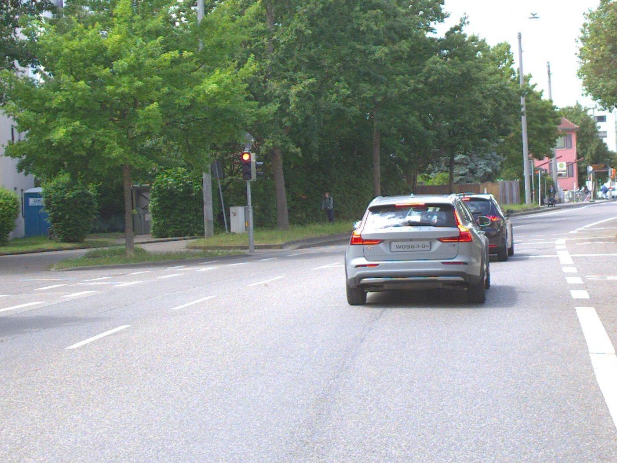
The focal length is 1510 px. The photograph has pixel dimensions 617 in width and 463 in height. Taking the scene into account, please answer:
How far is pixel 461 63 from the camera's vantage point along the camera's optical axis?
66378 millimetres

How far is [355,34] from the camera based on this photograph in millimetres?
53025

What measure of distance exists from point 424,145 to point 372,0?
2490cm

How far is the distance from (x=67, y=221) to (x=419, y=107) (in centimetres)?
2000

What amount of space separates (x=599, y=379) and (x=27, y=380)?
481cm

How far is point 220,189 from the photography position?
181ft

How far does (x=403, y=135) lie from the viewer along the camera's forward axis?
2988 inches

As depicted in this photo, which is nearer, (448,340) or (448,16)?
(448,340)

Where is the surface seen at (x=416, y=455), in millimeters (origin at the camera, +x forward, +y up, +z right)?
(8729, -1290, 626)

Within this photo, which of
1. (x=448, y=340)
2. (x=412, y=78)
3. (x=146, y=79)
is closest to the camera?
(x=448, y=340)

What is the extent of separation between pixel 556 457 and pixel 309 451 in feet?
4.71

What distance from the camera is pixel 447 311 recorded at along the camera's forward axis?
1896 cm

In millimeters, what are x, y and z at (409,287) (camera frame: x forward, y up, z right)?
(19689, -727, 1319)

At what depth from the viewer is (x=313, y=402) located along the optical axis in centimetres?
1082

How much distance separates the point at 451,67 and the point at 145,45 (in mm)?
25270

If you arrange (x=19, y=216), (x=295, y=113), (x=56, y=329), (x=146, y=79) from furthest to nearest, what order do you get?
(x=19, y=216), (x=295, y=113), (x=146, y=79), (x=56, y=329)

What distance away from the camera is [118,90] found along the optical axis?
138 ft

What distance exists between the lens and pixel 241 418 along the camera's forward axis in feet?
33.2

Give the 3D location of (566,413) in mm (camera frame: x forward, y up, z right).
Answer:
(10487, -1262, 1794)

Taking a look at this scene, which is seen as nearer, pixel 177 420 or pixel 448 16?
pixel 177 420

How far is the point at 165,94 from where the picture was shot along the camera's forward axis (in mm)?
41526

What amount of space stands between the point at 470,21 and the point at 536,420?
196ft

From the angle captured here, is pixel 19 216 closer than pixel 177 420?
No
